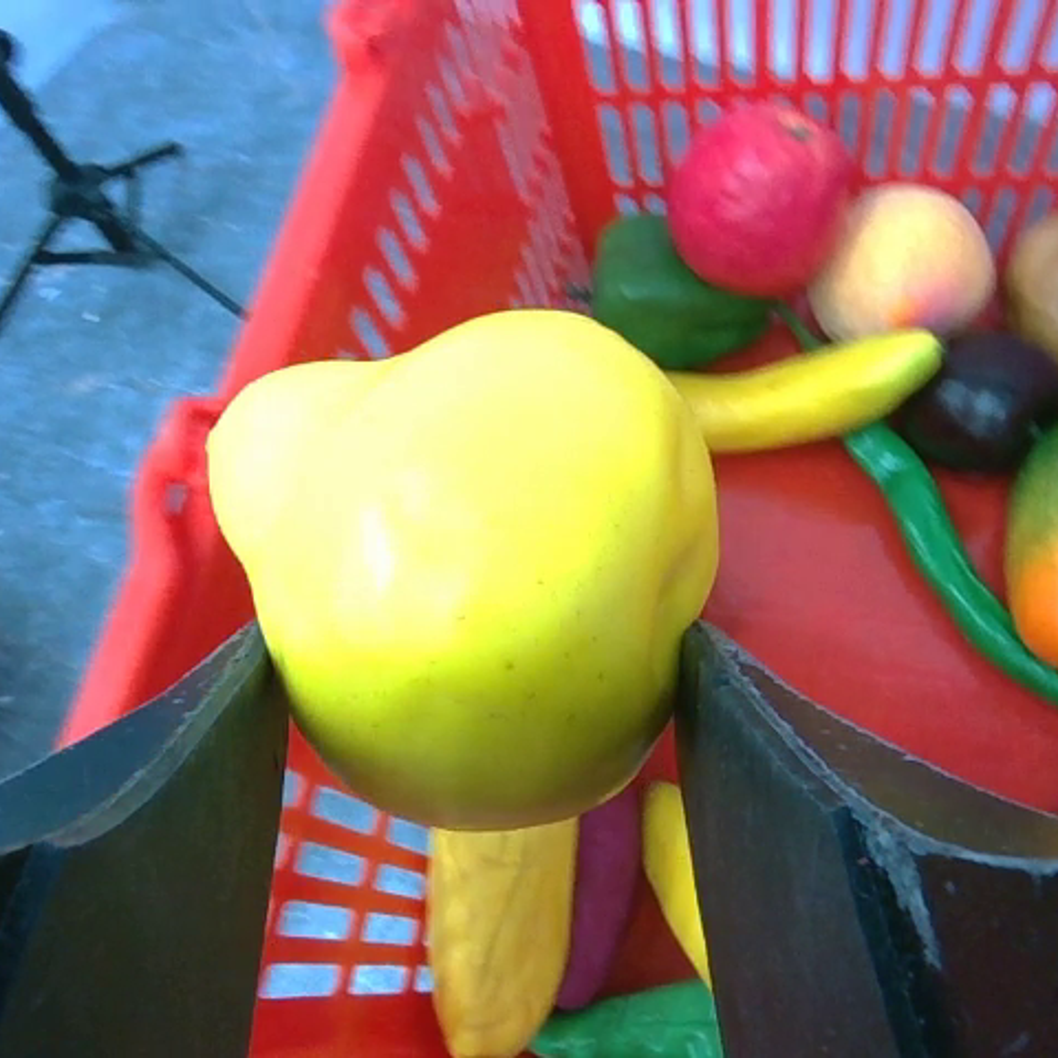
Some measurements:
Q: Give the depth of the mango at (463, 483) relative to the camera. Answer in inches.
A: 4.4in
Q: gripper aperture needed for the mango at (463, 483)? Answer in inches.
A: 2.5in
